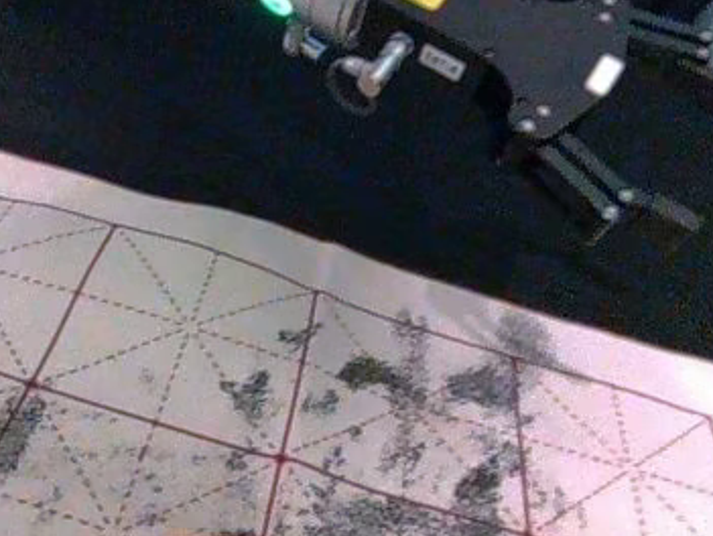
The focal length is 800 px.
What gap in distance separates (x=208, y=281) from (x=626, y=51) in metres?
0.20

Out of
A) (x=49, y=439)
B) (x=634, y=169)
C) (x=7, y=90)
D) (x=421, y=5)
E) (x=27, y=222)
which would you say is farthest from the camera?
(x=634, y=169)

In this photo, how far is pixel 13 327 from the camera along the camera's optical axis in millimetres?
304

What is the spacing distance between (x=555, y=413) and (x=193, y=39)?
339mm

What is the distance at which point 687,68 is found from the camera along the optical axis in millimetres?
338

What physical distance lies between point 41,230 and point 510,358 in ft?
0.74

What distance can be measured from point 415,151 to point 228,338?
0.22m

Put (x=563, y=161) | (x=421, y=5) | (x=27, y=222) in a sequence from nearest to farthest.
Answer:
1. (x=563, y=161)
2. (x=421, y=5)
3. (x=27, y=222)

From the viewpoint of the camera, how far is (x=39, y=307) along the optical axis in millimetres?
316

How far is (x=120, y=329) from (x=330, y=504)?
0.11 m

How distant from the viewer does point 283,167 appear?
44.8 centimetres

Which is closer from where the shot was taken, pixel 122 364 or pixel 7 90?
pixel 122 364

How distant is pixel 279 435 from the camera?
0.999 ft

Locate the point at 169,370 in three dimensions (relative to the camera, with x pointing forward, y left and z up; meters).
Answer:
(0.312, 0.075, -0.041)

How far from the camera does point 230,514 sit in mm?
273

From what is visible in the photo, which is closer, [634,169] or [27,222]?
[27,222]

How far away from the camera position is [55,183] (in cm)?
38.0

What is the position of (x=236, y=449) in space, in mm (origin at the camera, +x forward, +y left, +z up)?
(294, 45, -68)

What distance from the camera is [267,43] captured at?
0.56 meters

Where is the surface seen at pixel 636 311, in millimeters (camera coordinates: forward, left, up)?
(448, -147, -24)

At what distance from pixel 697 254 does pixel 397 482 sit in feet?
0.97

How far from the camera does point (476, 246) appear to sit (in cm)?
44.7

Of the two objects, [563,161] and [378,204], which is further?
[378,204]
